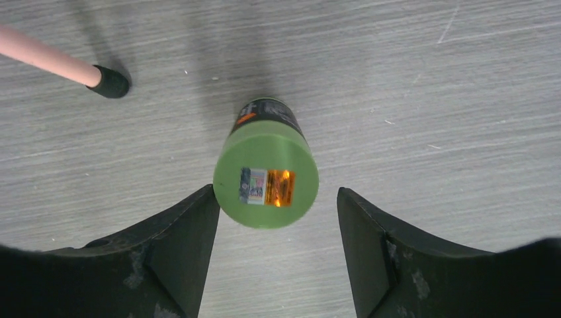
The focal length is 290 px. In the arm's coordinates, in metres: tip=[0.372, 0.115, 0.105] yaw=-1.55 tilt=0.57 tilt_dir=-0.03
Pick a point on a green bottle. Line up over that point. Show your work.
Green bottle: pixel (265, 180)
Spot straight below the gripper: (276, 192)
Offset right in the image ≈ -0.005 m
Offset up in the image ≈ 0.012 m
Image right, in the arm's axes = (cos(yaw), sin(yaw)) = (cos(-1.55), sin(-1.55)) = (0.021, -1.000)
Image up, in the arm's axes = (-sin(yaw), cos(yaw)) = (1.000, 0.021)
Move = offset right × image right + offset up × image up = -0.005 × (0.021, -1.000) + 0.012 × (1.000, 0.021) = (0.012, 0.005) m
Goal = tip + move = (0.372, 0.115) + (0.012, 0.005) = (0.384, 0.120) m
Length of the move = √(0.012² + 0.005²) = 0.013 m
Lined up before the move (within 0.02 m)? 0.013 < 0.02, so yes
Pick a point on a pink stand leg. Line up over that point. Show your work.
Pink stand leg: pixel (22, 48)
Spot straight below the gripper: (276, 192)
Offset right in the image ≈ -0.126 m
Offset up in the image ≈ 0.071 m
Image right, in the arm's axes = (cos(yaw), sin(yaw)) = (cos(-1.55), sin(-1.55)) = (0.021, -1.000)
Image up, in the arm's axes = (-sin(yaw), cos(yaw)) = (1.000, 0.021)
Move = offset right × image right + offset up × image up = -0.126 × (0.021, -1.000) + 0.071 × (1.000, 0.021) = (0.068, 0.127) m
Goal = tip + move = (0.372, 0.115) + (0.068, 0.127) = (0.440, 0.242) m
Length of the move = √(0.068² + 0.127²) = 0.144 m
Lined up before the move (within 0.02 m)? 0.144 ≥ 0.02, so no
